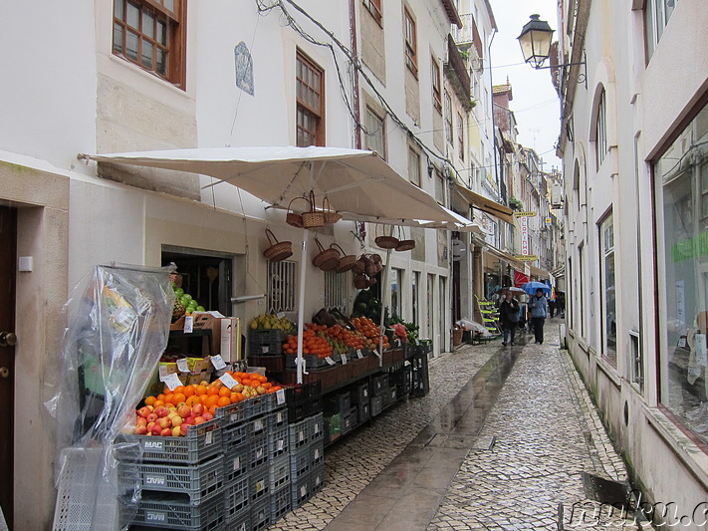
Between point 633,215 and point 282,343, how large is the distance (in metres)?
3.97

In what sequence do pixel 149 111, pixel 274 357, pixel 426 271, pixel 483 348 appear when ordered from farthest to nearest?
pixel 483 348 → pixel 426 271 → pixel 274 357 → pixel 149 111

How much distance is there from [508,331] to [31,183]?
1905 cm

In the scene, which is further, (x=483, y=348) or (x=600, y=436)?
(x=483, y=348)

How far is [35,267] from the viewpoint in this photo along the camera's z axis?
4412 millimetres

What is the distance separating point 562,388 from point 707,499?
8.98 m

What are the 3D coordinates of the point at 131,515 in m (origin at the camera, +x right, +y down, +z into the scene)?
(-1.54, 1.74, 4.24)

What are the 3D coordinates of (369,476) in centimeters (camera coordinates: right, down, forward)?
(16, 219, 635)

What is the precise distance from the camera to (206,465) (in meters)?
4.21

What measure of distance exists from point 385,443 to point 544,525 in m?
2.98

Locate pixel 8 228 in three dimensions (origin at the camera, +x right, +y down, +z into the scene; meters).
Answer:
(-2.52, -0.27, 4.45)

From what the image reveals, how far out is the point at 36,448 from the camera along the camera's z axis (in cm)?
435

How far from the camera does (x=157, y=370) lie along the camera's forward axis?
16.5ft

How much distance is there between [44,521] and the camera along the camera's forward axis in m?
4.33

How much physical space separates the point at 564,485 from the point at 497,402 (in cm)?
453

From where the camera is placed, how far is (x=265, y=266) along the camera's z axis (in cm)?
756

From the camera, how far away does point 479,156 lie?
26.7 metres

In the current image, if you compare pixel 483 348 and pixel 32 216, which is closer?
pixel 32 216

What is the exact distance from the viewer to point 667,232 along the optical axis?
4.98m

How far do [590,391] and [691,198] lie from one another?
25.7ft

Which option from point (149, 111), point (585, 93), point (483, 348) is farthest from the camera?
point (483, 348)

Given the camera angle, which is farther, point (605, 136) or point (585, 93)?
point (585, 93)

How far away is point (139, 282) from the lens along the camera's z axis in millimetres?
4872
